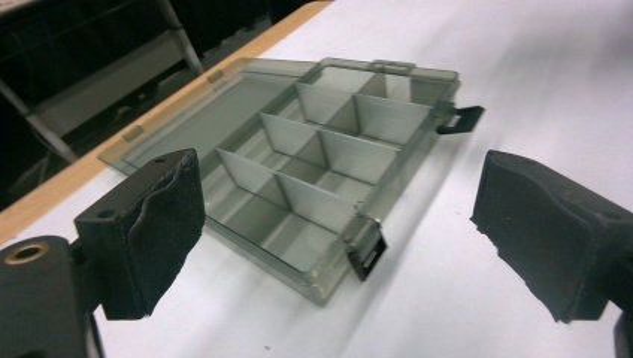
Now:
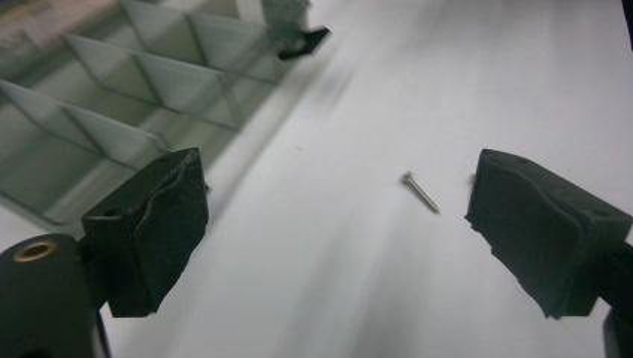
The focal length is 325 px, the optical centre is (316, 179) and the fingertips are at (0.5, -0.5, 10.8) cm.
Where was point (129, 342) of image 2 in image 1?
out of view
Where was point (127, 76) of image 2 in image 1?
[311, 148]
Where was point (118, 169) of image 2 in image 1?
[300, 222]
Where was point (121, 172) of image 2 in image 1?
[302, 225]
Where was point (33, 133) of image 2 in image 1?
[229, 186]
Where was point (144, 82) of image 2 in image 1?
[321, 152]
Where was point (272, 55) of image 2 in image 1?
[431, 130]
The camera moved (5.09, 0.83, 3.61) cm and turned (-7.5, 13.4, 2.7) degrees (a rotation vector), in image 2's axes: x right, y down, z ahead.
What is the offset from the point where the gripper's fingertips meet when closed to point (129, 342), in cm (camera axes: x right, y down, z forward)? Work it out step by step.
Match in image 1: out of view, so can't triangulate
Depth ≈ 12.9 cm
Right of the camera ≈ -7.5 cm
Down from the camera ≈ 6.6 cm
From the fingertips = (right, down, depth) − fingertips = (-7.5, 6.6, 12.9) − (0.5, -0.5, 10.8) = (-8.0, 7.1, 2.1) cm
If I closed now, would that point be between the fingertips? no
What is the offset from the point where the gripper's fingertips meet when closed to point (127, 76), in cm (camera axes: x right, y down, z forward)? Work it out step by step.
Match in image 1: (311, 148)
Lens distortion: small
Corrected for the turn = (311, 148) rotated by (7.5, -13.4, -2.7) degrees = (230, 104)
Disparity in x = 230 − 127 = 103 px
Pixels from centre = 230 − 316 = -86 px
Depth = (focal length × move right − pixels from centre × move ahead) ÷ disparity = (325 × 5.09 − (-86) × 3.61) ÷ 103 = (1654.25 − (-310.46)) ÷ 103 = 1964.71 ÷ 103 = 19.1 cm
Right of the camera = (x − centre x) × depth ÷ focal length = (127 − 316) × 19.1 ÷ 325 = -11.1 cm
Down from the camera = (y − centre y) × depth ÷ focal length = (76 − 179) × 19.1 ÷ 325 = -6.1 cm
From the fingertips = (right, down, depth) − fingertips = (-11.1, -6.1, 19.1) − (0.5, -0.5, 10.8) = (-11.6, -5.6, 8.3) cm
If I closed now, would that point be between the fingertips? no
